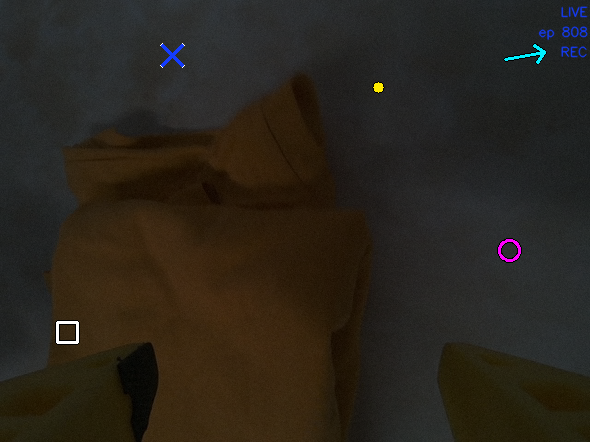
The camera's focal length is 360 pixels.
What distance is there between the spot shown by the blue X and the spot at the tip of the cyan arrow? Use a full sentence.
The vector from the spot shown by the blue X to the spot at the tip of the cyan arrow has a length of 0.199 m.

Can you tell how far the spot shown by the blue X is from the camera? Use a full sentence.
In camera coordinates, the spot shown by the blue X has a depth of 0.224 m.

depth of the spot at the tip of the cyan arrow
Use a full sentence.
The distance from the camera to the spot at the tip of the cyan arrow is 0.155 m.

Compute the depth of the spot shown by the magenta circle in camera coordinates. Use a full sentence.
From where the picture was taken, the spot shown by the magenta circle is about 0.156 m away.

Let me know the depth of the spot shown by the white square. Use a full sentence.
The distance from the camera to the spot shown by the white square is 0.185 m.

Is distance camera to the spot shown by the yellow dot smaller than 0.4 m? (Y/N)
Y

